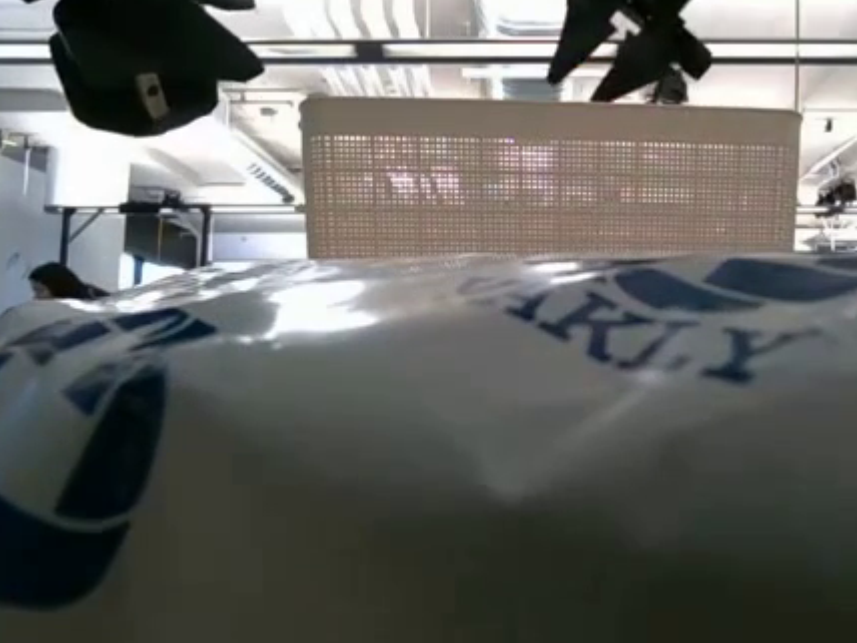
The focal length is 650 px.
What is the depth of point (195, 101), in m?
0.331
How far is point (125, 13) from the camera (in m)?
0.256
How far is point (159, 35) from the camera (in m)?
0.248
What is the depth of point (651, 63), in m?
0.570
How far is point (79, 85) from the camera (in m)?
0.280
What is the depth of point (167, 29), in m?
0.251
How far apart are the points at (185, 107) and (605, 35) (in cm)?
31.8
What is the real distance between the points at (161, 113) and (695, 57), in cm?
43.1
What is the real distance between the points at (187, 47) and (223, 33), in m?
0.015
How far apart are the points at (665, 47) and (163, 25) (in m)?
0.434
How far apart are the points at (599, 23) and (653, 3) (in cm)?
4.8
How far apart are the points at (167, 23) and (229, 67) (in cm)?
3.9
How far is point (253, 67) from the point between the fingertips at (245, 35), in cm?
1.3
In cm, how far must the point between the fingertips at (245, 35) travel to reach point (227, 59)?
1.4
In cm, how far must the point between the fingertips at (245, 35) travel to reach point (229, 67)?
1.4
